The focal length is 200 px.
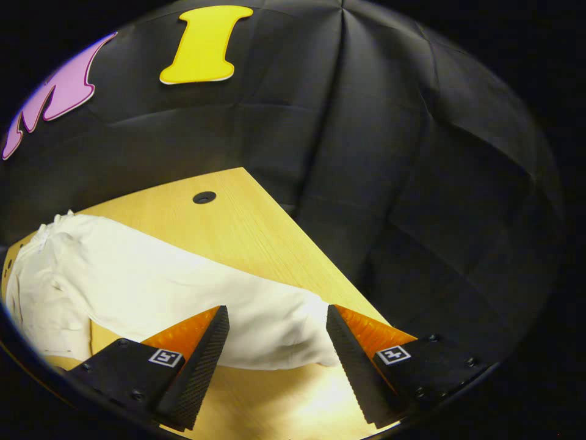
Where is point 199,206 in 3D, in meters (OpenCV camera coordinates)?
(-0.202, -0.034, 0.390)

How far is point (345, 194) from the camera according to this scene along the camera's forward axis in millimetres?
596

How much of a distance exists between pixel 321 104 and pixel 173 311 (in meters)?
0.68

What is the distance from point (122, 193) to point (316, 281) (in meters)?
0.55

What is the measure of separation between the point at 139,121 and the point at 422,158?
71.4 cm

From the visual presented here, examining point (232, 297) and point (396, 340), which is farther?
point (232, 297)

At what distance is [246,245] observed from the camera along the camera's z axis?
315 millimetres

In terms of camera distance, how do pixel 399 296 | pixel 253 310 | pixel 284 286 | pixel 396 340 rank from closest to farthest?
pixel 396 340 → pixel 253 310 → pixel 284 286 → pixel 399 296

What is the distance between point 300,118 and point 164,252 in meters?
0.54

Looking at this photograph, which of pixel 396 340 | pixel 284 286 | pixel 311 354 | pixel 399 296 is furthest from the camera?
pixel 399 296

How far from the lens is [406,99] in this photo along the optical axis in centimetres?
37.4

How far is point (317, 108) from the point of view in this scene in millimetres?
516

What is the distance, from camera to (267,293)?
0.791 feet

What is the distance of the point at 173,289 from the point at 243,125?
0.47m

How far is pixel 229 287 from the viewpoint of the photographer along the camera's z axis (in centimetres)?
24.2

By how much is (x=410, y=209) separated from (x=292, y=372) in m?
0.54

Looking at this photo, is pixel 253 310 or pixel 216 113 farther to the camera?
pixel 216 113

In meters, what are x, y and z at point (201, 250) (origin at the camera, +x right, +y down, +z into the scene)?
(-0.149, 0.057, 0.291)

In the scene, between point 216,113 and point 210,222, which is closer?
point 210,222

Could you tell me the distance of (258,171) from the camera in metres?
0.60

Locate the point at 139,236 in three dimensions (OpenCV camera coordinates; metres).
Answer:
(-0.290, 0.035, 0.289)

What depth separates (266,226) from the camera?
1.190 ft

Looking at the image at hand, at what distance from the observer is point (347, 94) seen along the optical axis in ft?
1.48
